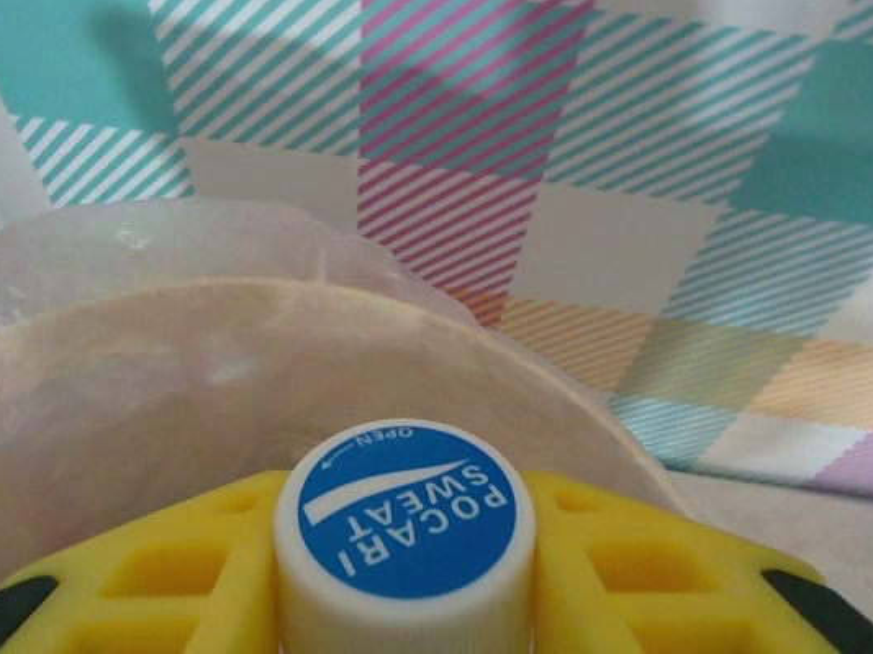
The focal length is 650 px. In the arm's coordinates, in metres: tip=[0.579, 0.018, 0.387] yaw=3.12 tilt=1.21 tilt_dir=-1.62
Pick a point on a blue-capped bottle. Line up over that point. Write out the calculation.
Blue-capped bottle: at (405, 522)
Going straight down, the gripper lands at: (405, 506)
Offset right in the image ≈ -0.002 m
Offset up in the image ≈ -0.010 m
Image right, in the arm's axes = (cos(yaw), sin(yaw)) = (cos(3.12), sin(3.12)) = (-1.000, 0.022)
Image up, in the arm's axes = (-sin(yaw), cos(yaw)) = (-0.022, -1.000)
Move = offset right * image right + offset up * image up = -0.002 * (-1.000, 0.022) + (-0.010) * (-0.022, -1.000) = (0.002, 0.010) m
Goal = tip + move = (0.579, 0.018) + (0.002, 0.010) = (0.581, 0.028) m
Length of the move = sqrt(0.002^2 + 0.010^2) = 0.010 m
Lined up before moving (within 0.02 m)? 0.010 < 0.02, so yes
